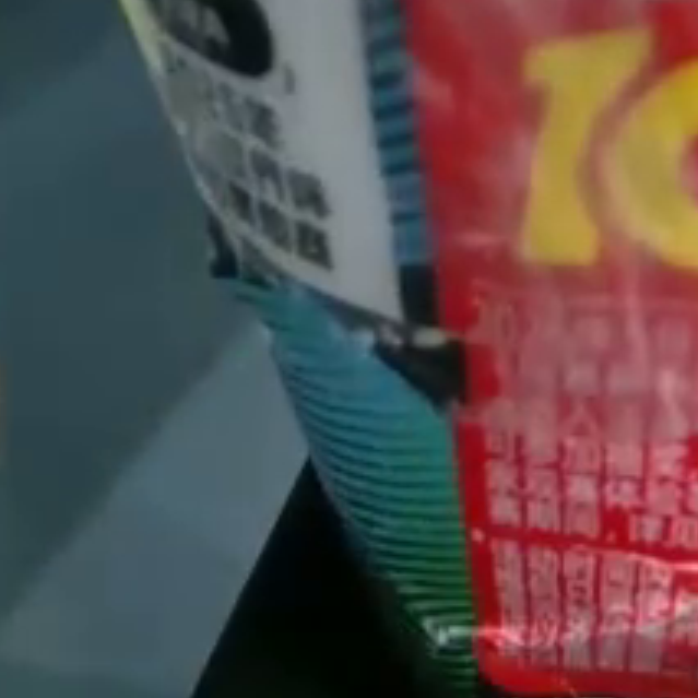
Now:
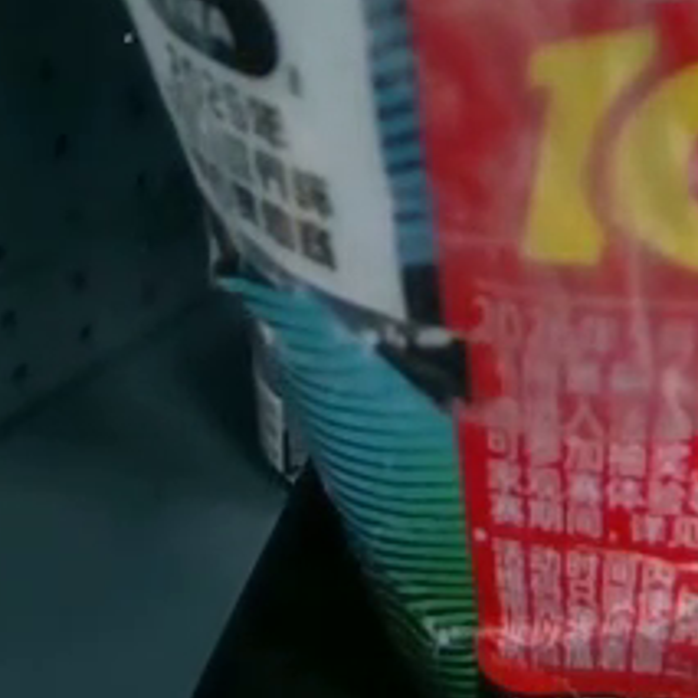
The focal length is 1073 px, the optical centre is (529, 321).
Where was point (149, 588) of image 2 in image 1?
out of view
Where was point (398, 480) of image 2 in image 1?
on the gripper
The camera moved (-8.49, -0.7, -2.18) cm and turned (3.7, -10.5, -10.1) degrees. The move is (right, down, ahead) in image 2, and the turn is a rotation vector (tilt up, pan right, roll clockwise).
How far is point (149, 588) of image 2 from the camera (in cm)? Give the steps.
Match in image 1: out of view, so can't triangulate
Depth ≈ 30.3 cm
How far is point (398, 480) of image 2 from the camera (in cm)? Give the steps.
Match in image 1: it moves with the camera, so can't triangulate
Depth ≈ 6.1 cm
